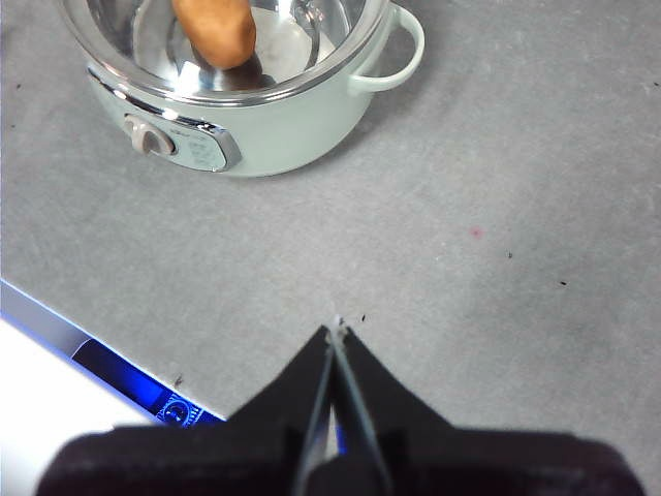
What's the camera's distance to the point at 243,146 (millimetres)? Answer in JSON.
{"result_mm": 349}
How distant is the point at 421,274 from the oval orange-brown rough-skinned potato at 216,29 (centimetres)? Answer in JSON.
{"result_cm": 26}
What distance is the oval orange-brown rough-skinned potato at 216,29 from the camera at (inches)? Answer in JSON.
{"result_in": 14}
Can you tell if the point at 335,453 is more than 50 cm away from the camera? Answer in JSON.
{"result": false}
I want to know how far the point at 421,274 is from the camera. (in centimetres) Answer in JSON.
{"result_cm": 42}
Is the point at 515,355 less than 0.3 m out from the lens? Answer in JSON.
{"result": false}
